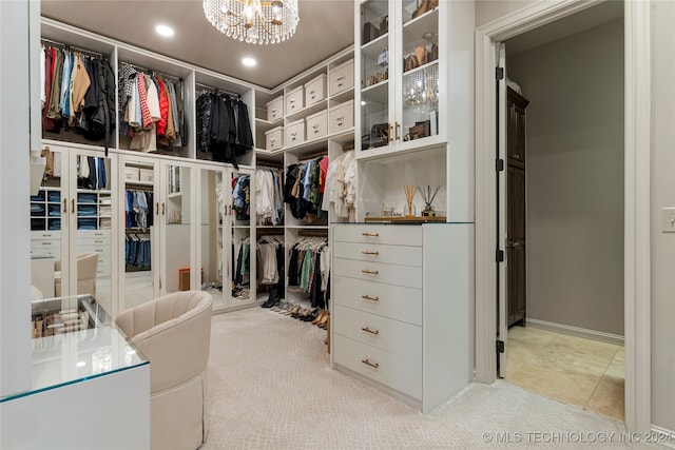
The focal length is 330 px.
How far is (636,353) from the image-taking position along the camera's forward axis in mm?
1627

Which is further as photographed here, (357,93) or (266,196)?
(266,196)

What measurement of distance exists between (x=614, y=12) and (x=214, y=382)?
4229mm

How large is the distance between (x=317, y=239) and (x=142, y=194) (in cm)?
191

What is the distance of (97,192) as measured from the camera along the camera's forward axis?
3076 mm

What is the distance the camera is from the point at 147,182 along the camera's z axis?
3.37 meters

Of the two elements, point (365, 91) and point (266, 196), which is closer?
point (365, 91)

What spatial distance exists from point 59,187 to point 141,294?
123 cm

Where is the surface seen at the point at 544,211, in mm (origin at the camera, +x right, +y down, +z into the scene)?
(2075, -137, 3285)

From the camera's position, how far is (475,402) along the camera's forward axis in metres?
1.95

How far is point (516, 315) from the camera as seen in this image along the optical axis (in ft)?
10.5

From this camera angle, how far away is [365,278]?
215 cm

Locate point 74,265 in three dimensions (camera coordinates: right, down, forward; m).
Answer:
(-2.38, 0.36, 2.96)

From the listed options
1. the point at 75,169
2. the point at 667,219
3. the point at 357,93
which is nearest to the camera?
the point at 667,219

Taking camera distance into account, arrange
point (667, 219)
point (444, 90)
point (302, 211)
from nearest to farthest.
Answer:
point (667, 219) → point (444, 90) → point (302, 211)

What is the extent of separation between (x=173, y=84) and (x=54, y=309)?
3114mm

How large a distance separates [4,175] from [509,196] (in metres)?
3.26

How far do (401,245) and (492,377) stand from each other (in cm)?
112

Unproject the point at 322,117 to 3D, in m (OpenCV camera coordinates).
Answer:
(-0.17, -1.18, 3.61)

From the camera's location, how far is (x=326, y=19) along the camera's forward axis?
2.81m

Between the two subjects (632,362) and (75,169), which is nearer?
(632,362)

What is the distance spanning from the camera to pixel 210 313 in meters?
1.53

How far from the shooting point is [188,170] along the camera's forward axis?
3645 millimetres
